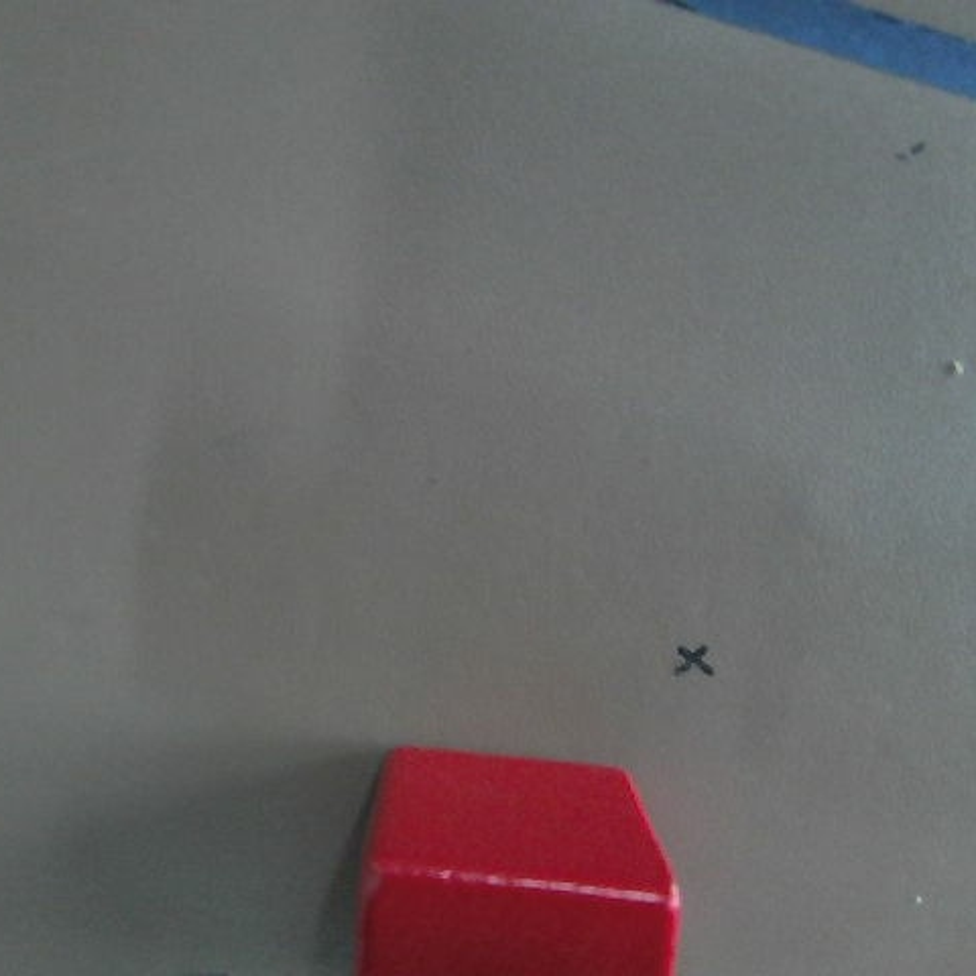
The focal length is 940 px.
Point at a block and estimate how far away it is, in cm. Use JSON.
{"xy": [511, 865], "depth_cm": 15.0}
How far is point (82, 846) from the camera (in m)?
0.20
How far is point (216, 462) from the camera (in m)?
0.19
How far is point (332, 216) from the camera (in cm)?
18.6
